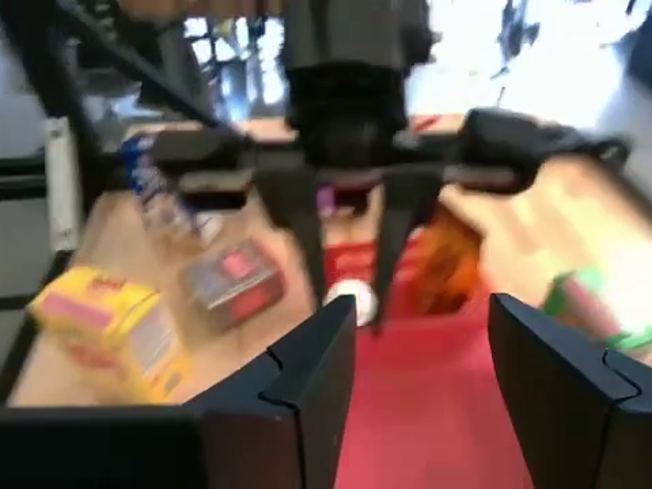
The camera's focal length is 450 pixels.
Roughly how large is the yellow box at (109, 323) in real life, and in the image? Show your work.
True size ≈ 12.3 cm
Opposite edges: (65, 272), (173, 398)
Size in the image = sqrt((173 - 65)^2 + (398 - 272)^2) = 166 px
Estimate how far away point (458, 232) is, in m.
0.400
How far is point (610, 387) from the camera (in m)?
0.062
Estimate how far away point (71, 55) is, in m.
0.474
